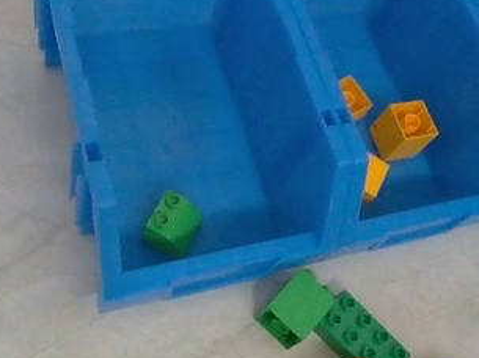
Is the width of the green brick at 303,302 shorter than 70 mm? Yes
For the blue tray at 201,32 to end up at the green brick at 303,302, does it shift right or left? right
Against the green brick at 303,302, is the blue tray at 201,32 down or up in the picture? up
